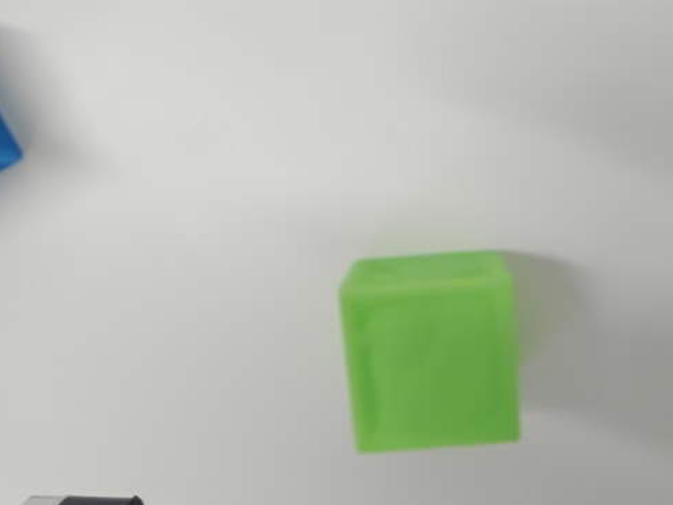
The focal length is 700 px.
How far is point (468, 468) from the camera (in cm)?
28.4
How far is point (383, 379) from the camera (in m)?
0.22
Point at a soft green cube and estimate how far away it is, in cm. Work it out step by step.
Pixel: (428, 319)
Opposite edges: (347, 357), (517, 344)
Span in the image = √((517 − 347)² + (357 − 344)²) = 170 px
Physical span ≈ 5.3 cm
Depth = focal length × physical span ÷ span in the image = 700 × 5.3 ÷ 170 = 21.8 cm
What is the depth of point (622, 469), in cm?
28.5
